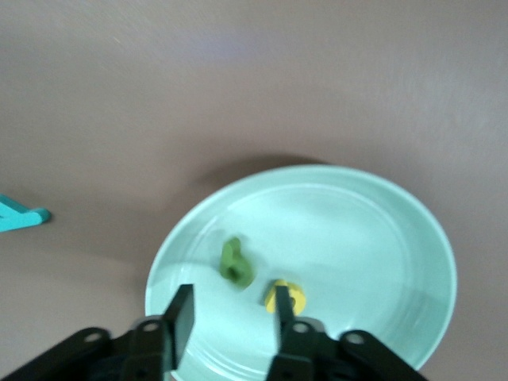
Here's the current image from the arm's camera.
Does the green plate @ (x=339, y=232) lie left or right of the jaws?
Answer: right
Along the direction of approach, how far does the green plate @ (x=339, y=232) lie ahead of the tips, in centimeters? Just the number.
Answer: 4.1
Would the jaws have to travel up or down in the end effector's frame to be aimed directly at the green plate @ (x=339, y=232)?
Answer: up
